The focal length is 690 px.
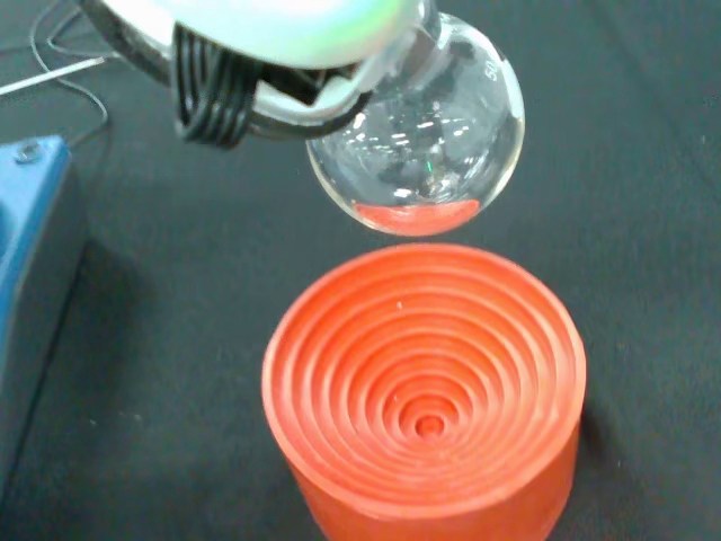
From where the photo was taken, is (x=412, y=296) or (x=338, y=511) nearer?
(x=338, y=511)

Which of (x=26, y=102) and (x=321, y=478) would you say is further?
(x=26, y=102)

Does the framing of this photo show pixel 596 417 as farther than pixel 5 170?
No

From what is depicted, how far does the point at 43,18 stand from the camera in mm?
528

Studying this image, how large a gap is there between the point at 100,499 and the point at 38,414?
51mm

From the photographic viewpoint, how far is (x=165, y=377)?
280 millimetres

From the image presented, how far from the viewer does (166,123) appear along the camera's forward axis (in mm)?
408

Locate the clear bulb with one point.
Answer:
(423,140)

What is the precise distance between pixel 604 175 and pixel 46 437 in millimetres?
268

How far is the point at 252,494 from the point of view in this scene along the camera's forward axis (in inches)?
9.43

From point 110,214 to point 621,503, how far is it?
271mm

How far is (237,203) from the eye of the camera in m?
0.35

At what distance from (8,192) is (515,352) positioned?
211mm

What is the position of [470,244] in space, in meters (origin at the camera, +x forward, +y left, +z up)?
(0.309, -0.048, 0.012)

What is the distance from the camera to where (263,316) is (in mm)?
296

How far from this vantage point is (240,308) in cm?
30.0

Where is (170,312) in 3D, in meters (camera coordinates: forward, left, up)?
(0.303, 0.085, -0.018)

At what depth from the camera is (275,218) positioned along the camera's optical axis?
0.34 metres
